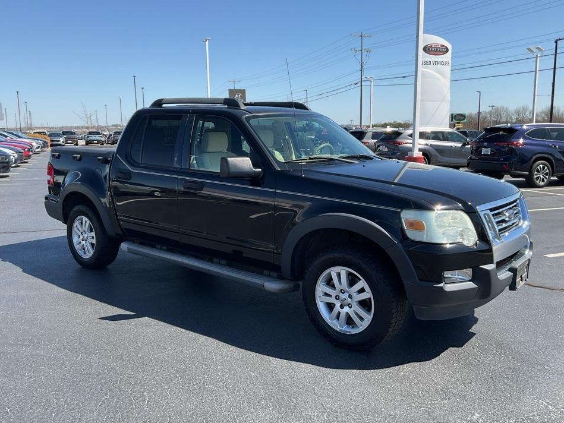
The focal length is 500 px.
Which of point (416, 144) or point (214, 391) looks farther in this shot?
point (416, 144)

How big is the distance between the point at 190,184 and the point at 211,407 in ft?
7.28

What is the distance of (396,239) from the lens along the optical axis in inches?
136

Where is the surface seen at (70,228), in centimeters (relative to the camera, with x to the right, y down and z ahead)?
(-259, 21, 617)

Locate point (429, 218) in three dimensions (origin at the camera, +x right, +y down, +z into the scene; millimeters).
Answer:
(992, 50, 3389)

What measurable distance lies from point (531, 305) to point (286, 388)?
9.06 ft

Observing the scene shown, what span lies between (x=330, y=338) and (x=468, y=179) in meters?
1.69

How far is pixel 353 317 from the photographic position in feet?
12.3

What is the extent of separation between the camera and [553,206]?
1060cm

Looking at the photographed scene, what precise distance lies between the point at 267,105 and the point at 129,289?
2459 mm

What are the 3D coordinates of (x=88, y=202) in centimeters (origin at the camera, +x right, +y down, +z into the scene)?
(-230, -10, 597)

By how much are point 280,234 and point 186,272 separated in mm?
2280

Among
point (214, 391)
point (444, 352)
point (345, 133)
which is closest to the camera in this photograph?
point (214, 391)

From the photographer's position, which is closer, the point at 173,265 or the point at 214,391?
the point at 214,391

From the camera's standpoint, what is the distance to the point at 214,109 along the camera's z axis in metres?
4.72

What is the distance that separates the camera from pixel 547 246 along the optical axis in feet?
23.0

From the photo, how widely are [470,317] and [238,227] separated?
221cm

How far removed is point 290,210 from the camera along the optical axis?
3996 mm

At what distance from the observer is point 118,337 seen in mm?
4115

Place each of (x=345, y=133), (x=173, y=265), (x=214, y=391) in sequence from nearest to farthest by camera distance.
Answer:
(x=214, y=391), (x=345, y=133), (x=173, y=265)

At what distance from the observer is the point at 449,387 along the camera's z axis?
3.30 m

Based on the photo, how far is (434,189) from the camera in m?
3.64

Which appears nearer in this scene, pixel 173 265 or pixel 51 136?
pixel 173 265
